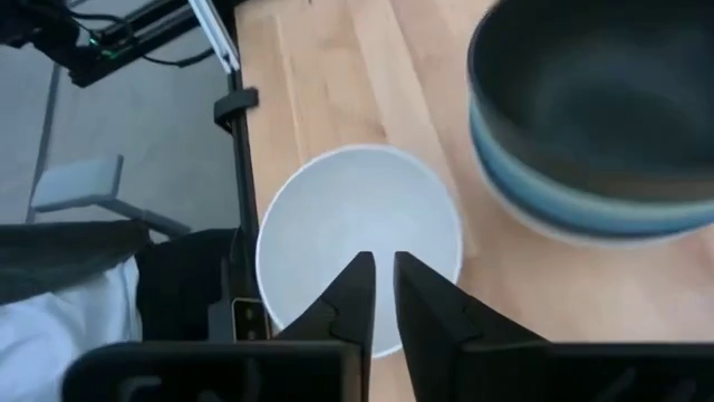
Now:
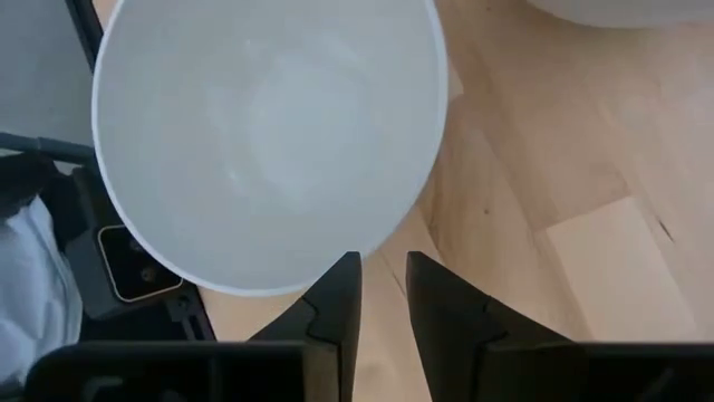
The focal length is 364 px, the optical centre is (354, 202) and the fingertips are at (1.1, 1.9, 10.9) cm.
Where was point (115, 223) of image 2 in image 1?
[248, 297]
